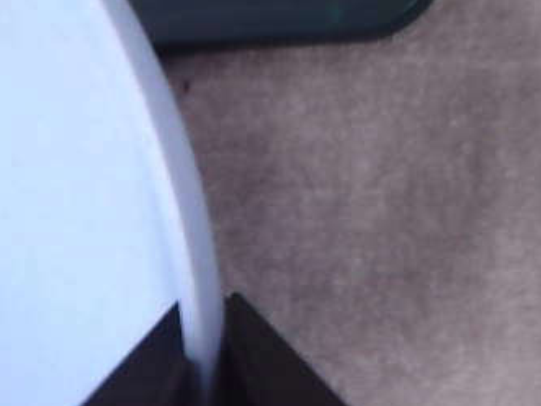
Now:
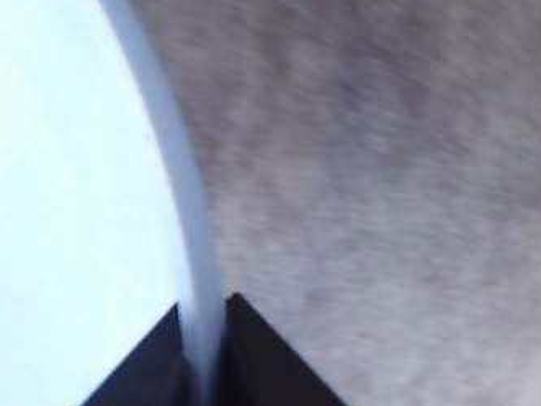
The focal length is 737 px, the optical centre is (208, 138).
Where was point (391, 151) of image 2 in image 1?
out of view
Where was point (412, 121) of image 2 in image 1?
out of view
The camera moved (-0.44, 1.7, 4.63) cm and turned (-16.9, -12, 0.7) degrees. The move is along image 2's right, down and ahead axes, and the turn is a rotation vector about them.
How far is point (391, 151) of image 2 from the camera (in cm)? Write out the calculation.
In image 1: out of view, so can't triangulate
Estimated depth ≈ 19.3 cm
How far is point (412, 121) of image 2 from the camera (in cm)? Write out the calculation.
In image 1: out of view, so can't triangulate
Estimated depth ≈ 18.9 cm
